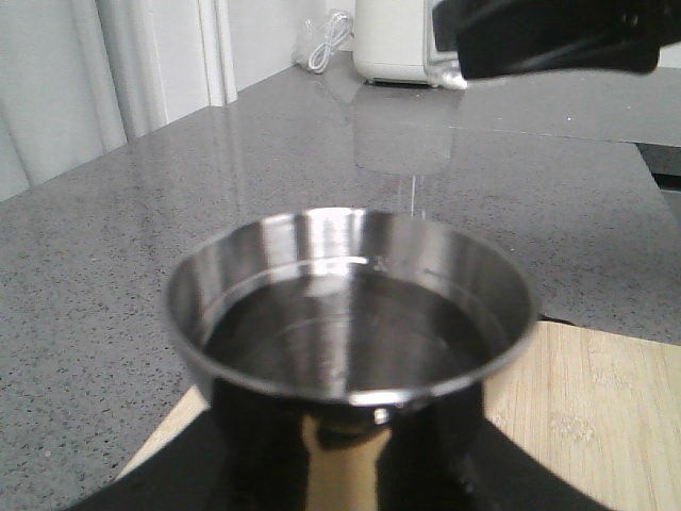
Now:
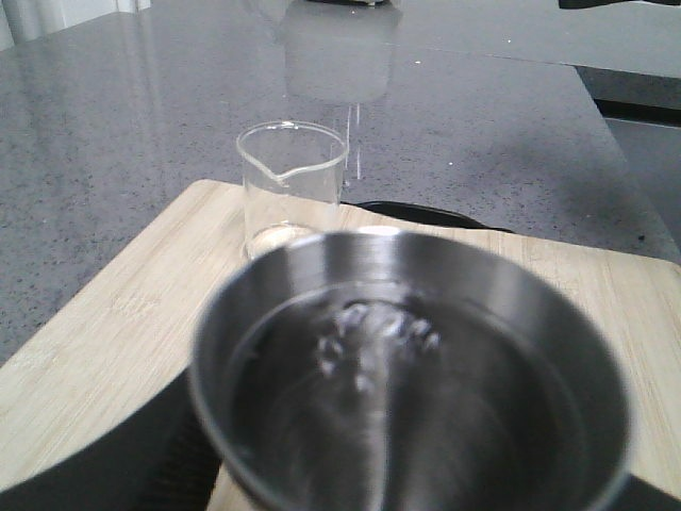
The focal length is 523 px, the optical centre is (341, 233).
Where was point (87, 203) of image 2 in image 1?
hidden
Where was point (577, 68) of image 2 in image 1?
[638, 145]
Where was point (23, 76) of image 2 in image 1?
[136, 171]
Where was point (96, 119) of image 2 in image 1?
[198, 211]
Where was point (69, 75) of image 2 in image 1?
[173, 169]
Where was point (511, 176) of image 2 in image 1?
[571, 262]
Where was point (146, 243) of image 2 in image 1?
hidden
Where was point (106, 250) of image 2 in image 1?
hidden
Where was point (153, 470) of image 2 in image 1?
on the gripper
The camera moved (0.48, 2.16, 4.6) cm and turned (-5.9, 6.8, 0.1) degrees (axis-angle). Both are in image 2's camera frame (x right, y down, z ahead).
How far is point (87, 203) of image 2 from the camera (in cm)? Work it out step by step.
In image 1: hidden, so can't triangulate
Depth by eye ≈ 32.6 cm
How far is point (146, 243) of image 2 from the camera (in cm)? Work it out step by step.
In image 1: hidden, so can't triangulate
Depth by eye ≈ 26.6 cm
